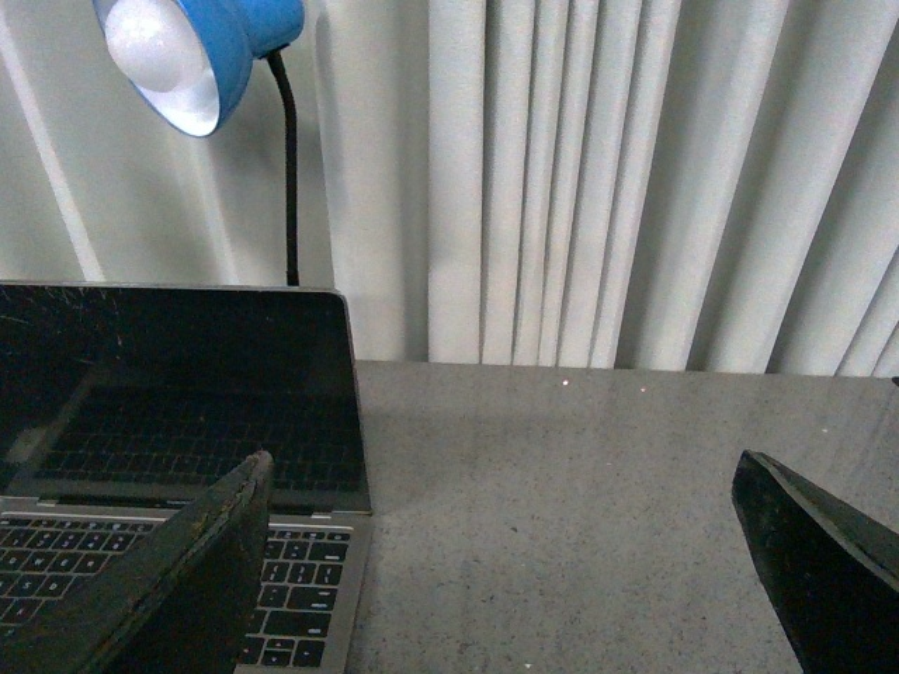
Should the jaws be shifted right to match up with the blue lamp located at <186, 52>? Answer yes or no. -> no
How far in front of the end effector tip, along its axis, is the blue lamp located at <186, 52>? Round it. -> 32 cm.
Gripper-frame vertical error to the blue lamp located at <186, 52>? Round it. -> 5 cm up.
